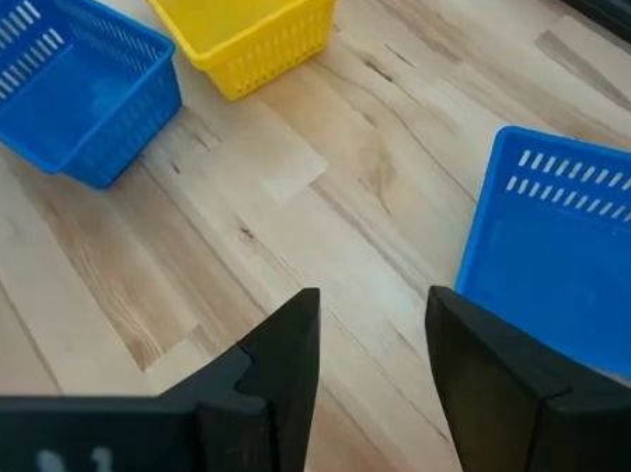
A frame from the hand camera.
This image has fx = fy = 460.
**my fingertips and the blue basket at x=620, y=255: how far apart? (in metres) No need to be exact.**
Approximately 0.23 metres.

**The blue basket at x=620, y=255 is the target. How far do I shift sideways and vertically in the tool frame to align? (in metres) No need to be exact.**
0.16 metres right and 0.05 metres down.

